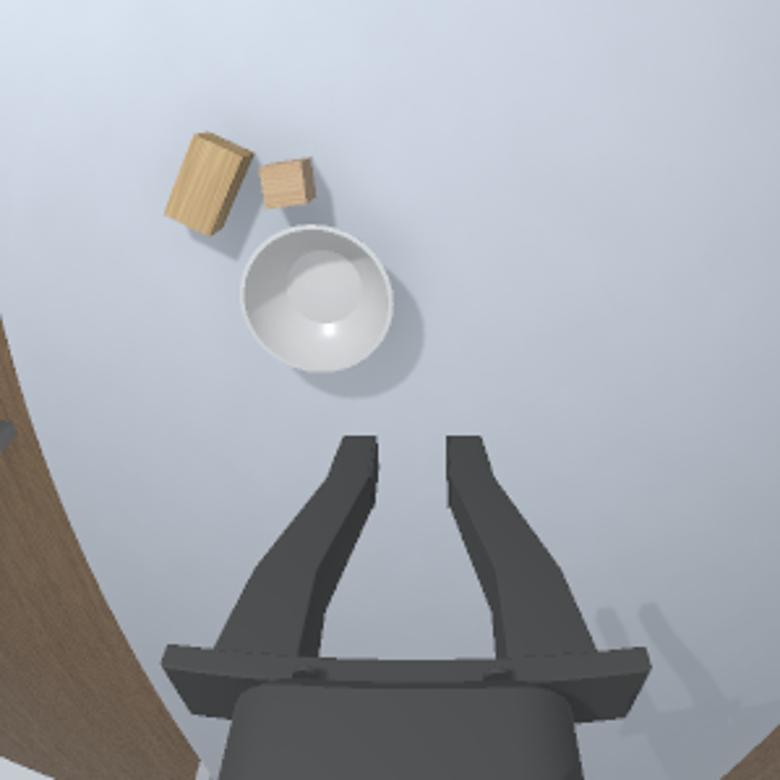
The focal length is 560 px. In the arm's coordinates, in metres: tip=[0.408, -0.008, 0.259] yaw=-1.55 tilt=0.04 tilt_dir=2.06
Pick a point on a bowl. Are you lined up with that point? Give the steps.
Bowl: at (316, 298)
Going straight down, the gripper lands at: (432, 254)
Gap right in the picture: about -0.082 m
Gap up in the picture: about -0.029 m
Picture right, in the arm's axes = (cos(yaw), sin(yaw)) = (cos(-1.55), sin(-1.55)) = (0.021, -1.000)
Picture up, in the arm's axes = (-sin(yaw), cos(yaw)) = (1.000, 0.021)
Move = gap right * picture right + gap up * picture up = -0.082 * (0.021, -1.000) + (-0.029) * (1.000, 0.021) = (-0.031, 0.081) m
Goal = tip + move = (0.408, -0.008) + (-0.031, 0.081) = (0.377, 0.073) m
Distance to move = sqrt((-0.031)^2 + 0.081^2) = 0.087 m
Lined up (within 0.02 m)? 0.087 >= 0.02, so no
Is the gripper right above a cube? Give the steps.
Cube: at (288, 183)
Going straight down, the gripper lands at: (432, 254)
Gap right in the picture: about -0.088 m
Gap up in the picture: about 0.057 m
Picture right, in the arm's axes = (cos(yaw), sin(yaw)) = (cos(-1.55), sin(-1.55)) = (0.021, -1.000)
Picture up, in the arm's axes = (-sin(yaw), cos(yaw)) = (1.000, 0.021)
Move = gap right * picture right + gap up * picture up = -0.088 * (0.021, -1.000) + 0.057 * (1.000, 0.021) = (0.055, 0.089) m
Goal = tip + move = (0.408, -0.008) + (0.055, 0.089) = (0.463, 0.081) m
Distance to move = sqrt(0.055^2 + 0.089^2) = 0.105 m
Lined up (within 0.02 m)? 0.105 >= 0.02, so no
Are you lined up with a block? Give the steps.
Block: at (207, 183)
Going straight down, the gripper lands at: (432, 254)
Gap right in the picture: about -0.144 m
Gap up in the picture: about 0.062 m
Picture right, in the arm's axes = (cos(yaw), sin(yaw)) = (cos(-1.55), sin(-1.55)) = (0.021, -1.000)
Picture up, in the arm's axes = (-sin(yaw), cos(yaw)) = (1.000, 0.021)
Move = gap right * picture right + gap up * picture up = -0.144 * (0.021, -1.000) + 0.062 * (1.000, 0.021) = (0.059, 0.145) m
Goal = tip + move = (0.408, -0.008) + (0.059, 0.145) = (0.467, 0.137) m
Distance to move = sqrt(0.059^2 + 0.145^2) = 0.157 m
Lined up (within 0.02 m)? 0.157 >= 0.02, so no
